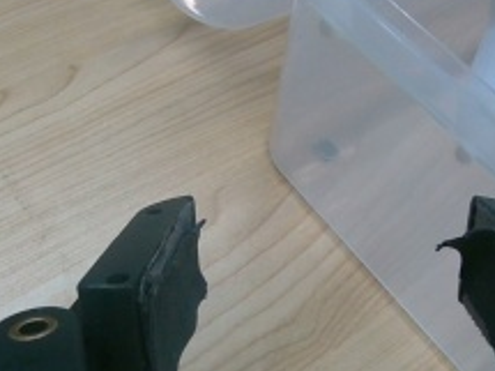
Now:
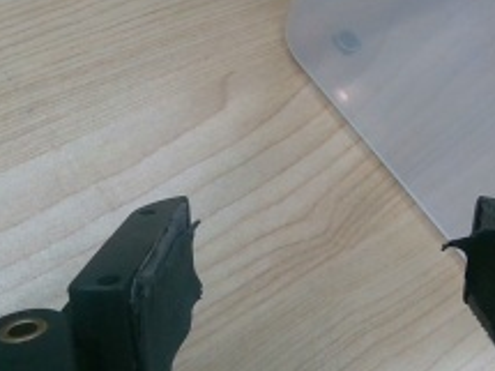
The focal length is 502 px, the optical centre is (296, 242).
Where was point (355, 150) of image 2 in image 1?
[337, 253]
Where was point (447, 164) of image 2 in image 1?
[418, 269]
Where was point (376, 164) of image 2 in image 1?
[356, 265]
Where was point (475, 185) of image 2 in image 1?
[443, 288]
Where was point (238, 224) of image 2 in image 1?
[232, 331]
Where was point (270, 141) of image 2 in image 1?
[259, 249]
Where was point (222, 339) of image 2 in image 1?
out of view
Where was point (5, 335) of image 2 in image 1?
on the gripper
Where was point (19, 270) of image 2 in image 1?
out of view
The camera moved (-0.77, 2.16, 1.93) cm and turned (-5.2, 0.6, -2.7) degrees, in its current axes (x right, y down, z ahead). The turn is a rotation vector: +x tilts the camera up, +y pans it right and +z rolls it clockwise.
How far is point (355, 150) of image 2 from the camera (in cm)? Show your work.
Same point in image 1: (337, 253)
Lens distortion: small
With the camera's turn undone = (337, 253) rotated by (5.2, -0.6, 2.7) degrees = (332, 209)
Disparity in y = 209 − 150 = 59 px
Pixels from centre = 209 − 242 = -33 px
Depth = (focal length × move down − pixels from centre × move ahead) / disparity = (502 × 2.16 − (-33) × 1.93) / 59 = (1084.32 − (-63.69)) / 59 = 1148.01 / 59 = 19.5 cm
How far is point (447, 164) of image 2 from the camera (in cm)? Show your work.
Same point in image 1: (418, 269)
Lens distortion: small
With the camera's turn undone = (418, 269) rotated by (5.2, -0.6, 2.7) degrees = (412, 229)
Disparity in y = 229 − 164 = 65 px
Pixels from centre = 229 − 242 = -13 px
Depth = (focal length × move down − pixels from centre × move ahead) / disparity = (502 × 2.16 − (-13) × 1.93) / 65 = (1084.32 − (-25.09)) / 65 = 1109.41 / 65 = 17.1 cm
